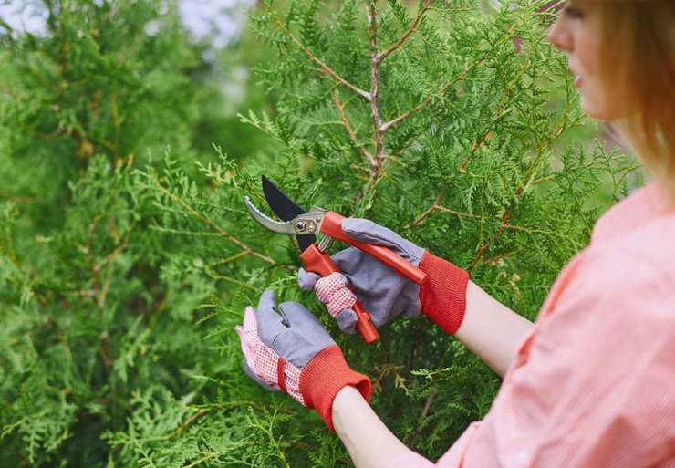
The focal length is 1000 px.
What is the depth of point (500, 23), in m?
1.095
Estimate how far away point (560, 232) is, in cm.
110.1
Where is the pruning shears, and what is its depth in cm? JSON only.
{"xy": [318, 249], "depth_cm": 108.1}
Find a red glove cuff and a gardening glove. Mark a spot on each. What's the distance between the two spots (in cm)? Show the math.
Red glove cuff: pixel (329, 381), depth ~ 101.4 cm
Gardening glove: pixel (388, 282), depth ~ 106.9 cm
Gap across the image ~ 11.5 cm
Depth gap = 106.9 - 101.4 = 5.5 cm
Distance = sqrt(gap across the image**2 + depth gap**2) = sqrt(11.5**2 + 5.5**2) = 12.7 cm
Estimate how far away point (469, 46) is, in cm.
112.7
